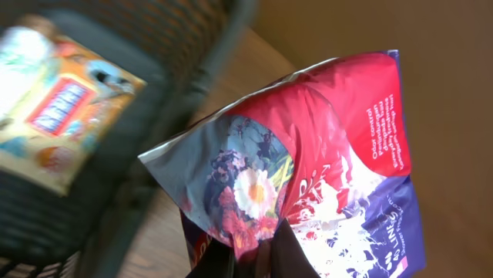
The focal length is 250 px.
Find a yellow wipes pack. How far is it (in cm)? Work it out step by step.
Location: (58, 120)
Opposite edges: (21, 175), (103, 60)
Size in pixels = √((103 − 21)² + (175 − 60)²) = 141 px
True size ≈ 20.5 cm
Depth = focal length × true size / size in pixels = 250 × 20.5 / 141 = 36.3 cm
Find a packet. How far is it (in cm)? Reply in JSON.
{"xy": [295, 157], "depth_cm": 8.1}
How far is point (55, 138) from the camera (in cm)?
34.8
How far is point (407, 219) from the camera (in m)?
0.113
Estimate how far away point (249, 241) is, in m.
0.070
